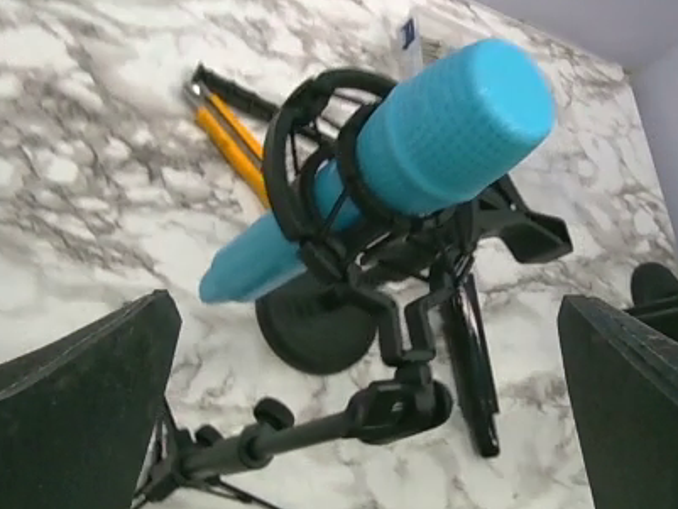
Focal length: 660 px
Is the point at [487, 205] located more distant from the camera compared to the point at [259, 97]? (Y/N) N
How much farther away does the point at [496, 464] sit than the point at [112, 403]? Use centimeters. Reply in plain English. The extra depth of the point at [496, 464] over the point at [112, 403] is 48.0 centimeters.
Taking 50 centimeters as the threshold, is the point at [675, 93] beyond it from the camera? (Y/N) Y
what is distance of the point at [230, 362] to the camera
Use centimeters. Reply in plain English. From where the picture was taken, the point at [230, 362] is about 50.2 centimeters away.
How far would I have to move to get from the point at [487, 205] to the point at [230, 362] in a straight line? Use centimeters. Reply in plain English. The point at [487, 205] and the point at [230, 362] sit about 23.4 centimeters from each other.
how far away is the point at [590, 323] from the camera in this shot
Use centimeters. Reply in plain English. The distance from the camera to the point at [590, 323] comes out to 12.4 centimeters.
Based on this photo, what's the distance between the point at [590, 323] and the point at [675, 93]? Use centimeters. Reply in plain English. Measured in 3D, the distance from the point at [590, 323] to the point at [675, 93] is 101.6 centimeters.
